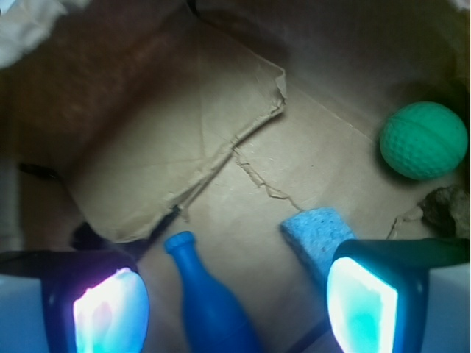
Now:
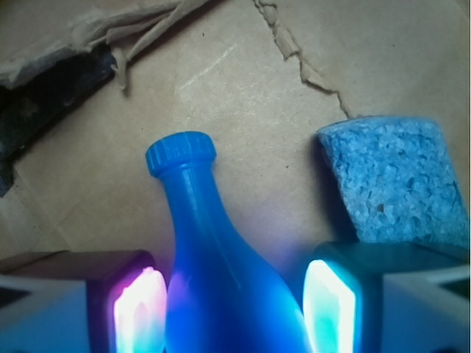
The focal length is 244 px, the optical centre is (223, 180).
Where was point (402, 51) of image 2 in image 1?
[318, 166]
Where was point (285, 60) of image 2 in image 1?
[258, 188]
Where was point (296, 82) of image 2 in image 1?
[266, 197]
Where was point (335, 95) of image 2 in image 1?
[287, 199]
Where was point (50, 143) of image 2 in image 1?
[153, 251]
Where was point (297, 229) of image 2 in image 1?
[284, 270]
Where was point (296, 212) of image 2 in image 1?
[281, 261]
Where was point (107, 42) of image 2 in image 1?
[176, 204]
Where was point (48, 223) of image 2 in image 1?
[160, 292]
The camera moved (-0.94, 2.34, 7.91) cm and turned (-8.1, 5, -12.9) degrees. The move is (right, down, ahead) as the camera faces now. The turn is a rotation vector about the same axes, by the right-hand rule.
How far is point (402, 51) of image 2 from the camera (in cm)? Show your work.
In image 1: (318, 166)
Lens distortion: too large to triangulate
Depth ≈ 7.1 cm
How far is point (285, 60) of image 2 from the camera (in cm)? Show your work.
In image 1: (258, 188)
Lens distortion: small
With the camera's turn undone = (258, 188) rotated by (8.1, -5, 12.9) degrees = (238, 159)
Shift in y = 159 − 60 = 99 px
Pixels from centre = 159 − 180 = -21 px
Depth = (focal length × move down − pixels from centre × move ahead) ÷ shift = (244 × 2.34 − (-21) × 7.91) ÷ 99 = (570.96 − (-166.11)) ÷ 99 = 737.07 ÷ 99 = 7.4 cm
